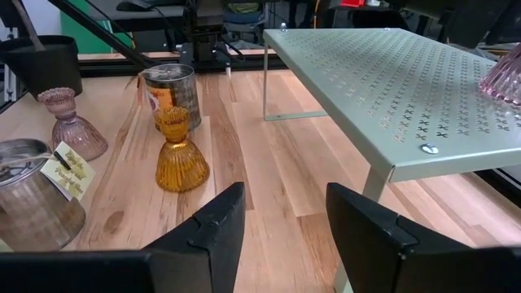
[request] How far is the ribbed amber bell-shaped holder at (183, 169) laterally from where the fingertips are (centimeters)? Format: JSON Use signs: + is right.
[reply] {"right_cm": -11.3}
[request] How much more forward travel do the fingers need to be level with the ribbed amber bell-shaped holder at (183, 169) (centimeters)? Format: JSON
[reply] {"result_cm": 19.8}
